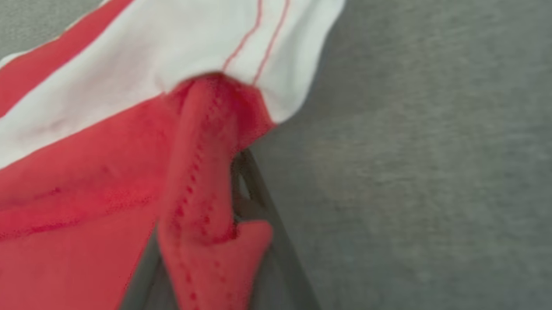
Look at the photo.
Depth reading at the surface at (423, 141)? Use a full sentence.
The z-distance from the camera to the surface at (423, 141) is 3.9 inches.
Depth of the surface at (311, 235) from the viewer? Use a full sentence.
From where the picture was taken, the surface at (311, 235) is about 4.3 inches away.
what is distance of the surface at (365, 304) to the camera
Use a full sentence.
In this image, the depth of the surface at (365, 304) is roughly 4.1 inches.
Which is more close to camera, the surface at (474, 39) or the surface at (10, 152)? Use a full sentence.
Measured from the camera, the closer of the surface at (474, 39) and the surface at (10, 152) is the surface at (474, 39).
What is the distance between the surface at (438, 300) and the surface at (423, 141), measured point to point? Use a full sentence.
Between the surface at (438, 300) and the surface at (423, 141), the distance is 1.5 inches.
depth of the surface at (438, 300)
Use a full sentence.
The camera is separated from the surface at (438, 300) by 3.9 inches.
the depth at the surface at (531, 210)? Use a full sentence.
From the viewpoint of this photo, the surface at (531, 210) is 3.6 inches away.
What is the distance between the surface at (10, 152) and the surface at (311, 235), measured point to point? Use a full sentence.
The segment joining the surface at (10, 152) and the surface at (311, 235) has a length of 4.8 inches.
